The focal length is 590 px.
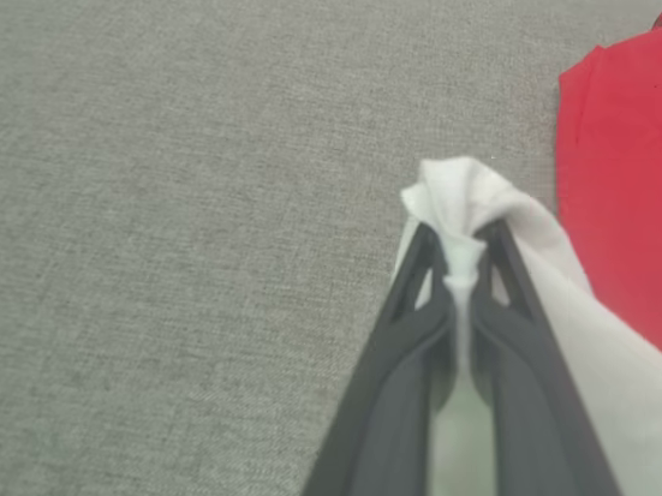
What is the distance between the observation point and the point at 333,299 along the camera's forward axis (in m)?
0.19

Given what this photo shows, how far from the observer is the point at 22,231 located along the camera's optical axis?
0.699 feet

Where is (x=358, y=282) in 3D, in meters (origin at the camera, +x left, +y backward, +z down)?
(-0.009, -0.196, 0.011)

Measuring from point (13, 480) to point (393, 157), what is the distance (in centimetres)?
14.8

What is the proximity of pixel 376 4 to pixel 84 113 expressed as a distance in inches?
6.05

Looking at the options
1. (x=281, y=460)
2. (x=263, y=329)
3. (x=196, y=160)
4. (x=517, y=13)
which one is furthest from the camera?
(x=517, y=13)

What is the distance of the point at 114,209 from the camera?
217 millimetres

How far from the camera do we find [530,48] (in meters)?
0.29

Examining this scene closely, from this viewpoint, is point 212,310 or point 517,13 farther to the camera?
point 517,13

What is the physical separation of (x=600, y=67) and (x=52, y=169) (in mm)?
233

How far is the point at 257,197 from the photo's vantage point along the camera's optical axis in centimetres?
21.9

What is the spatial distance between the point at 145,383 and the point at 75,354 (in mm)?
22

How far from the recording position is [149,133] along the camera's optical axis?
0.24m

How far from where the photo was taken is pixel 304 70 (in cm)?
26.6

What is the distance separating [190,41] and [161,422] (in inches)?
6.88

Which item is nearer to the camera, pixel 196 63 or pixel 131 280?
pixel 131 280

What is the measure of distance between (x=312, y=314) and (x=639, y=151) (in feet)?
0.51

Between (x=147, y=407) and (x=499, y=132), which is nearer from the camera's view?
(x=147, y=407)

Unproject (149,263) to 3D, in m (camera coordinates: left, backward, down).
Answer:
(0.055, -0.204, 0.004)

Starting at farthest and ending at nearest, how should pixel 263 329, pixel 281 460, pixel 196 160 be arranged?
pixel 196 160
pixel 263 329
pixel 281 460

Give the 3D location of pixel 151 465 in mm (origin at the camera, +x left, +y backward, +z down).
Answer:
(44, -169, 55)

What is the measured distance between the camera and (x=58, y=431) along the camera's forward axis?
6.91 inches

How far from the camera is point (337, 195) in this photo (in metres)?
0.22
